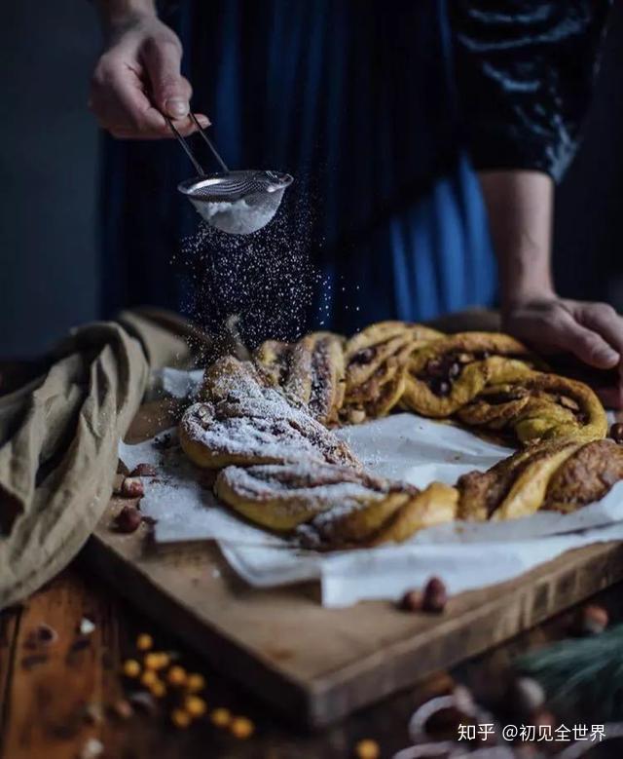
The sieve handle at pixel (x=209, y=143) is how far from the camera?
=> approximately 104.7 centimetres
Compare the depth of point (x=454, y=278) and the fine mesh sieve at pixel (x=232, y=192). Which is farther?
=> point (x=454, y=278)
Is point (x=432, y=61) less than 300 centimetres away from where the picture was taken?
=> yes
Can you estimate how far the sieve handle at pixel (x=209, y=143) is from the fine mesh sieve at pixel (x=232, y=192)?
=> approximately 4.8 centimetres
